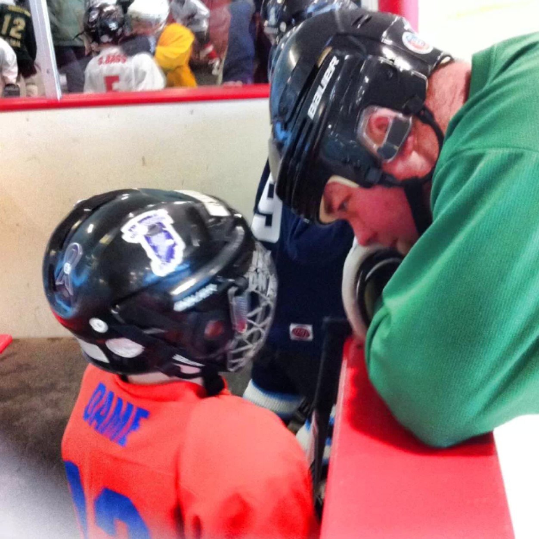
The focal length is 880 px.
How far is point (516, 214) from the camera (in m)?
0.927
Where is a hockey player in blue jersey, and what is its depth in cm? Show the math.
Location: (295, 299)
Endpoints: (267, 166), (286, 420)
Size in pixels = √((286 - 267)² + (420 - 166)²) = 255 px
True size ≈ 46.2 cm
Distance from the camera = focal length · true size / size in pixels = 880 · 46.2 / 255 = 159.4 cm
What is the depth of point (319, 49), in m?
1.118
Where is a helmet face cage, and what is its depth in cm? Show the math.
Location: (252, 310)
Endpoints: (237, 370), (266, 251)
Size in pixels = √((266 - 237)² + (370 - 251)²) = 122 px
True size ≈ 16.7 cm
Distance from the camera = focal length · true size / size in pixels = 880 · 16.7 / 122 = 120.5 cm
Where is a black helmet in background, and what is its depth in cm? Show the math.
Location: (159, 283)
Endpoints: (44, 255), (273, 309)
Size in pixels = √((273 - 44)² + (309 - 255)²) = 235 px
True size ≈ 30.0 cm
Distance from the camera = focal length · true size / size in pixels = 880 · 30.0 / 235 = 112.3 cm
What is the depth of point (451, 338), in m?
0.948
